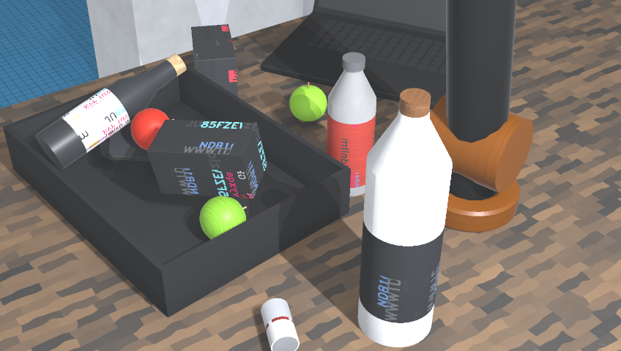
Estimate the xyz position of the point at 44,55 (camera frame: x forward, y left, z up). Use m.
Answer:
(3.037, 0.949, 0.430)

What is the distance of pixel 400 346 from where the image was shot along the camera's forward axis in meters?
0.980

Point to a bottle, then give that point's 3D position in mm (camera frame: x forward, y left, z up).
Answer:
(351, 120), at (1129, -55, 73)

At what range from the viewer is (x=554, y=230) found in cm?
114.9

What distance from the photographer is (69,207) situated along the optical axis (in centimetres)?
112.9

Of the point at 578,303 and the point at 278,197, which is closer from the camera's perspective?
the point at 578,303

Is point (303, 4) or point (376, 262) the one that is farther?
point (303, 4)

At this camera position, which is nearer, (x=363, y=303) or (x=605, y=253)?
(x=363, y=303)

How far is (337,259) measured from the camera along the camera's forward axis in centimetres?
109.9

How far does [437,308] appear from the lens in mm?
1031

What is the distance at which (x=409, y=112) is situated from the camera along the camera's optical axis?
82.6 centimetres

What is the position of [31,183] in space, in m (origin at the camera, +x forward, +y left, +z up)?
(1.213, 0.397, -0.012)

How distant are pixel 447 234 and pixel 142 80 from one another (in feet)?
1.574

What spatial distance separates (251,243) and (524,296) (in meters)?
0.343

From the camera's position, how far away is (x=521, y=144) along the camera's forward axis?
3.638 feet

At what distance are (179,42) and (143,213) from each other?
4.670 feet

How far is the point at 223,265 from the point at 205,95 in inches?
14.95

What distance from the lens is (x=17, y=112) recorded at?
1.377m

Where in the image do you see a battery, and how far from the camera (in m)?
[279, 325], 0.962 m
